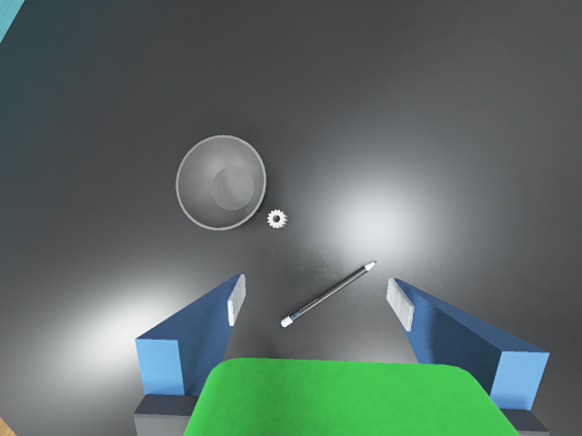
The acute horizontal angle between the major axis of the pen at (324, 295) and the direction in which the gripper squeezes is 36 degrees.
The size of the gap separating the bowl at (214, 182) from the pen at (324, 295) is 12.9 cm.
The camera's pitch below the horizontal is 80 degrees.
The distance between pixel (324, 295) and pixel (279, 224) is 10.4 cm.
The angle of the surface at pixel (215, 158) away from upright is 39 degrees.
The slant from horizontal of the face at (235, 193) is 0 degrees.
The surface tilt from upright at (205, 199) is 45 degrees.
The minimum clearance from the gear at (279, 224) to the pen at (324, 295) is 9.8 cm.
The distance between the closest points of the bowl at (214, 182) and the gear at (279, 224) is 1.7 cm.
